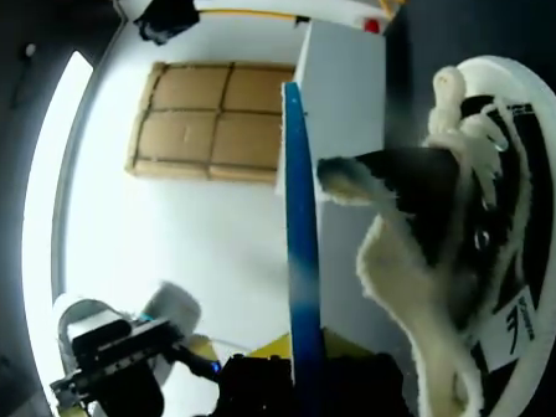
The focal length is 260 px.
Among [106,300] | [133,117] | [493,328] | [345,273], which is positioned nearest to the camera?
[493,328]

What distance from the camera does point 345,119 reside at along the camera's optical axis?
1.230ft

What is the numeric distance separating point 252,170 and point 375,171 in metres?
1.414

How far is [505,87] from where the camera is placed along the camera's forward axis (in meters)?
0.091

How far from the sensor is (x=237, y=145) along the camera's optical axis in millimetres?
1488

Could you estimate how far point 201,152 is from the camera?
1490 millimetres

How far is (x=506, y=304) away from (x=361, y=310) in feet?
1.089

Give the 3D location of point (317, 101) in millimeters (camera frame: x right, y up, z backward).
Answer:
(55, 163, -373)

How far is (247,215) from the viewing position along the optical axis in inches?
61.77

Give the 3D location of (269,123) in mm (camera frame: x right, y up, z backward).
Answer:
(-56, 498, -1493)

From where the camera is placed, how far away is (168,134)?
150.1cm

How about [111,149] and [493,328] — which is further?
[111,149]

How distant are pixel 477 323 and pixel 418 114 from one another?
27.5 cm

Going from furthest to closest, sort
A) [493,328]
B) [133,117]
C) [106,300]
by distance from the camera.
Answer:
[133,117], [106,300], [493,328]

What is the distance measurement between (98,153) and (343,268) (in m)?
1.890

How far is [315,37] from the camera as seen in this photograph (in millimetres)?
382

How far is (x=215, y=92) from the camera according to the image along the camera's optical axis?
1527 mm

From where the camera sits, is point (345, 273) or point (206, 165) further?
point (206, 165)

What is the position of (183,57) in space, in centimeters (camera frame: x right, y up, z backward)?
(-74.3, 114.3, -166.4)

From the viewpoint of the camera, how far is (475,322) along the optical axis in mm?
77

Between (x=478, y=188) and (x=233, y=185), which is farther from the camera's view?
(x=233, y=185)

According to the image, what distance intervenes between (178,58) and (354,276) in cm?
198.0

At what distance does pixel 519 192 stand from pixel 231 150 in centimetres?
149.3
